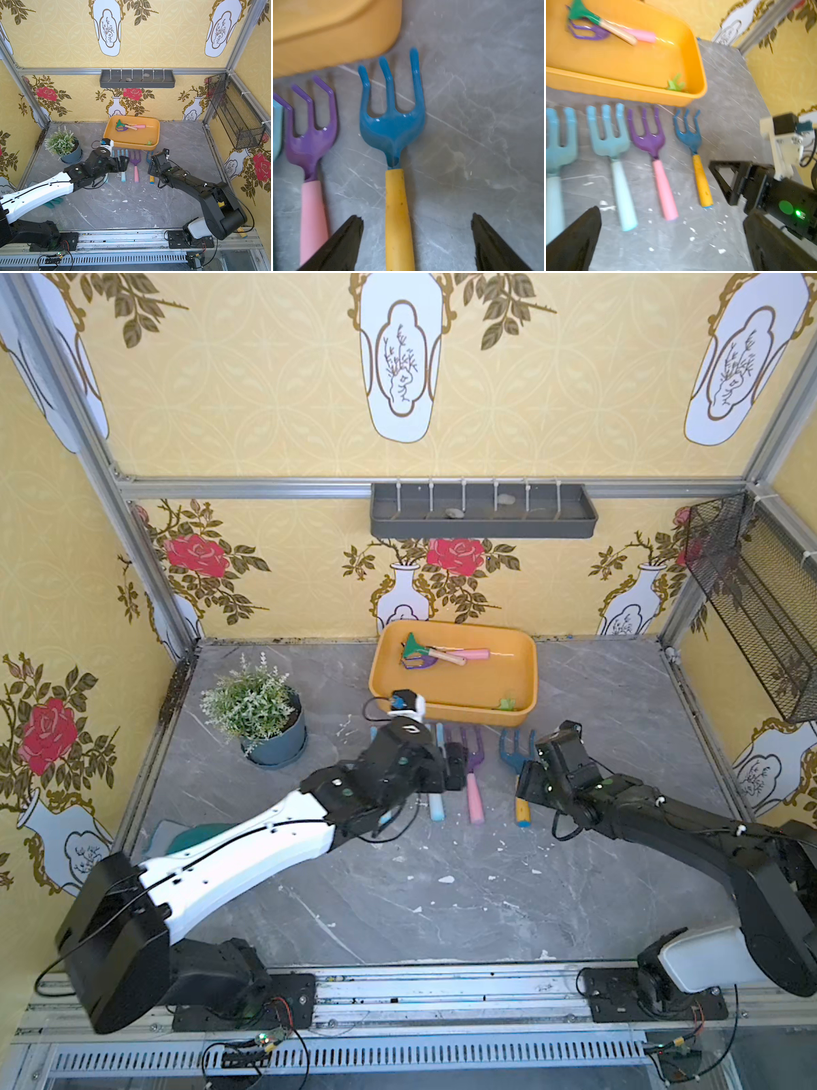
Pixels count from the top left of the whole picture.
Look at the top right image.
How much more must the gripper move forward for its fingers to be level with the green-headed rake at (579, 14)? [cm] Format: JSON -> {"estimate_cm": 34.2}
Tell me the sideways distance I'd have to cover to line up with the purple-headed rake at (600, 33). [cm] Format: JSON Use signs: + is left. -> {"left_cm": 16.6}
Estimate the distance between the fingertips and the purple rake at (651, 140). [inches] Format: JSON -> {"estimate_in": 9.0}
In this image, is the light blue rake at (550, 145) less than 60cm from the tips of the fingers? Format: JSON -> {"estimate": true}
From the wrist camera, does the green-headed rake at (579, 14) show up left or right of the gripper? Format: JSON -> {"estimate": "left"}
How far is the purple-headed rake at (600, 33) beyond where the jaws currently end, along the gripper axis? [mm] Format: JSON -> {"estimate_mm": 358}
